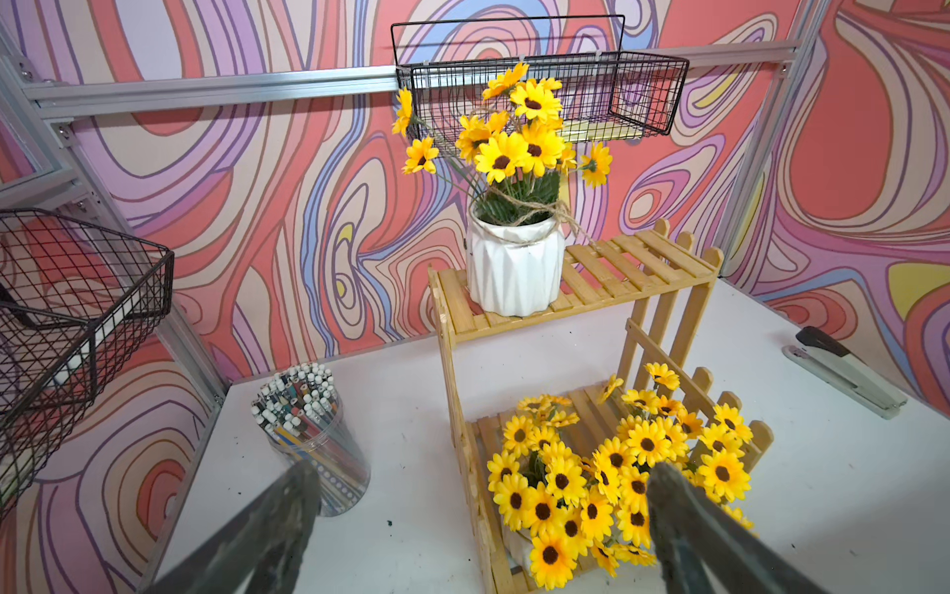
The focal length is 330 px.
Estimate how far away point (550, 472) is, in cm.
28.2
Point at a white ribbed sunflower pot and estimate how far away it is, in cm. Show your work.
Position in the image: (512, 271)
Edge pixels: (467, 266), (561, 267)
Size in the image = √((561 − 467)² + (267 − 266)²) = 94 px
Actual size ≈ 8.2 cm
Distance from the camera = focal length × actual size / size in the image = 330 × 8.2 / 94 = 28.8 cm
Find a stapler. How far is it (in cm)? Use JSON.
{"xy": [823, 355], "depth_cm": 56.8}
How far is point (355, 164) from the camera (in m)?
0.547
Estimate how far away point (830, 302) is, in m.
0.678
